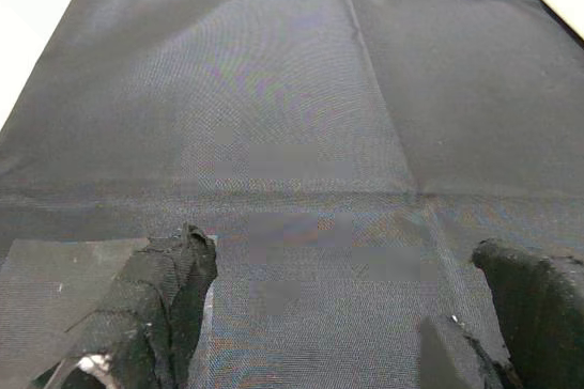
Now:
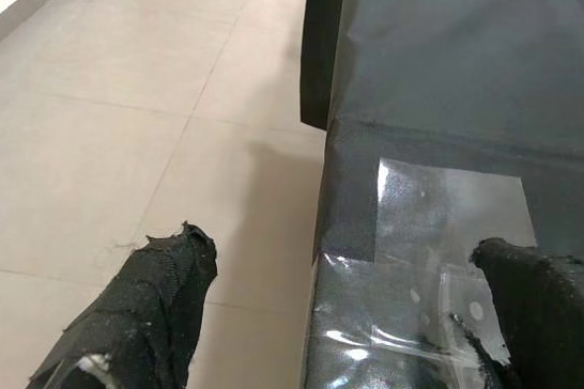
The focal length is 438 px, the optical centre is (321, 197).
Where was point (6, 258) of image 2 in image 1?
out of view
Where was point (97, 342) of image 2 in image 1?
on the gripper
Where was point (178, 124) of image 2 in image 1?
hidden
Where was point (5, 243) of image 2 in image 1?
out of view
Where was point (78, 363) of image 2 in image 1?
on the gripper
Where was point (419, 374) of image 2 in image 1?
moved
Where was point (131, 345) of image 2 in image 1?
on the gripper
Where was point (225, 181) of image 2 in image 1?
hidden
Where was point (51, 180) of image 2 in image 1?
out of view
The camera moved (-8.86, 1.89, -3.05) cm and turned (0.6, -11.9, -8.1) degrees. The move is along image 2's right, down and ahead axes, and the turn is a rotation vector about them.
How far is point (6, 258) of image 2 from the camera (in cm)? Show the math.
In image 1: out of view, so can't triangulate
Depth by eye ≈ 84.1 cm
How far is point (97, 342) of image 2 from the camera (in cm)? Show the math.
In image 1: it moves with the camera, so can't triangulate
Depth by eye ≈ 6.1 cm
